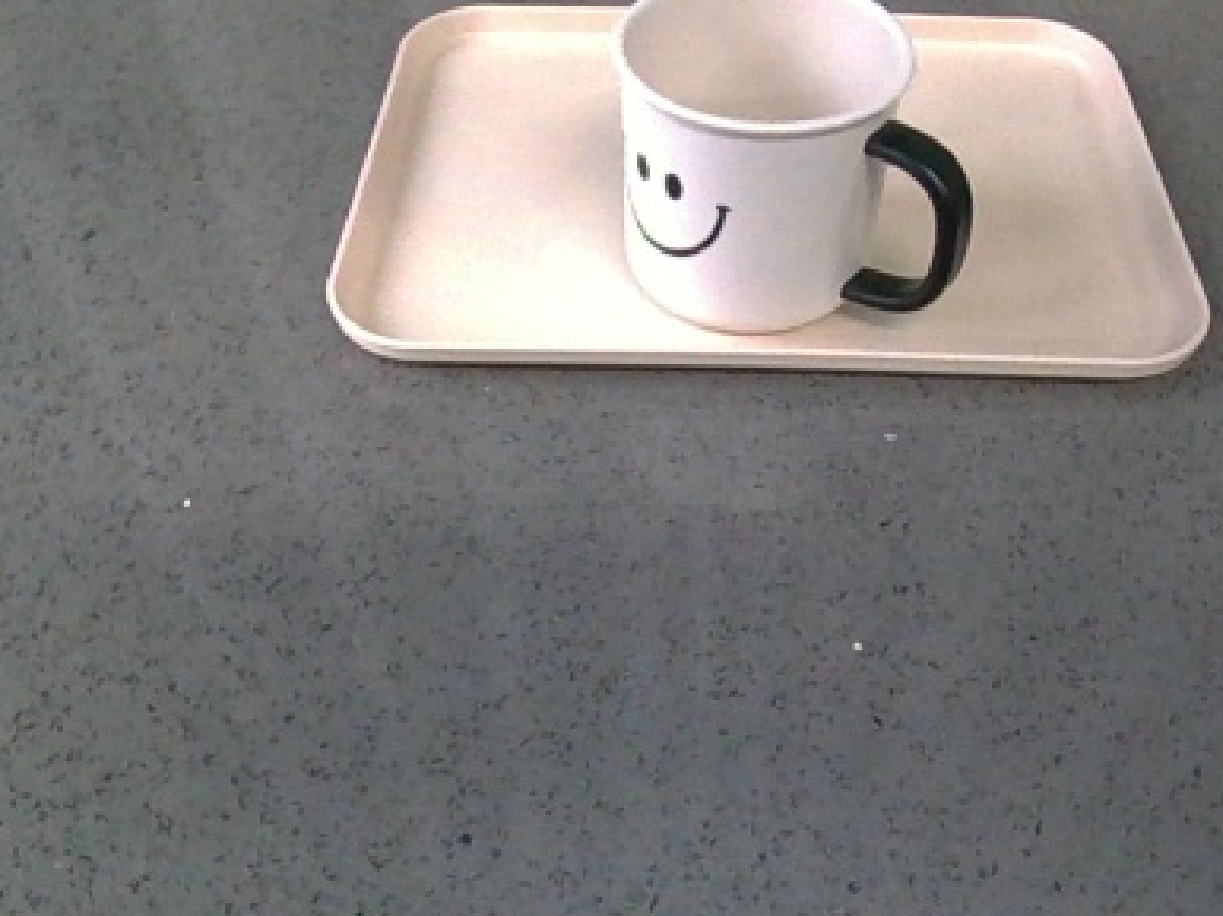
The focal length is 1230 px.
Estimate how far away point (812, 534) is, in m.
0.385
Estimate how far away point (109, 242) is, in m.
0.472
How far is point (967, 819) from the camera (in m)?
0.328
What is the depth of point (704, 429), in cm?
41.7
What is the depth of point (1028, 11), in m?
0.571
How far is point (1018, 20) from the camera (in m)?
0.567
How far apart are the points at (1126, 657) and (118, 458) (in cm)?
32.3
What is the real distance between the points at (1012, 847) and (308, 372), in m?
0.277
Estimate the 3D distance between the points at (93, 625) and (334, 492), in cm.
8.0
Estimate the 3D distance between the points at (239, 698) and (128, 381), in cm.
14.3
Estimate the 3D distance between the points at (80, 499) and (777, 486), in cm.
22.1
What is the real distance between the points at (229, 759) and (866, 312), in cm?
26.1
